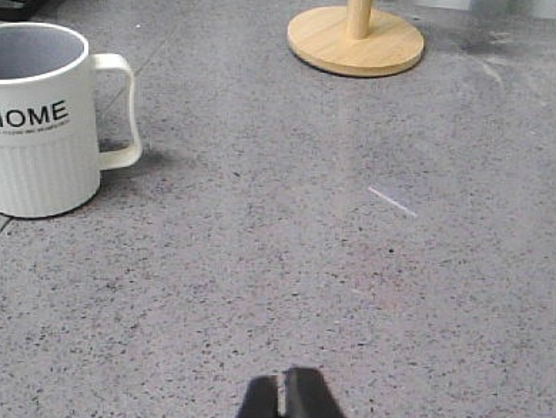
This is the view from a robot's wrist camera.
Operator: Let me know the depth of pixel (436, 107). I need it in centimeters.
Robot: Looking through the camera, pixel (436, 107) is about 57.7 centimeters away.
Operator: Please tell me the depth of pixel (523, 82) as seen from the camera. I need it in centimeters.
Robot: Pixel (523, 82) sits 62.1 centimeters from the camera.
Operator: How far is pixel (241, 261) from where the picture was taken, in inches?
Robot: In camera coordinates, pixel (241, 261) has a depth of 16.3 inches.
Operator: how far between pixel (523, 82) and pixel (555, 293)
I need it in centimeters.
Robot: Straight-line distance, pixel (523, 82) to pixel (555, 293): 27.4 centimeters.
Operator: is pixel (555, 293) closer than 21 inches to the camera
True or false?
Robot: True.
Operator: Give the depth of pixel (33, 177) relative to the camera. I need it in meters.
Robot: The depth of pixel (33, 177) is 0.420 meters.
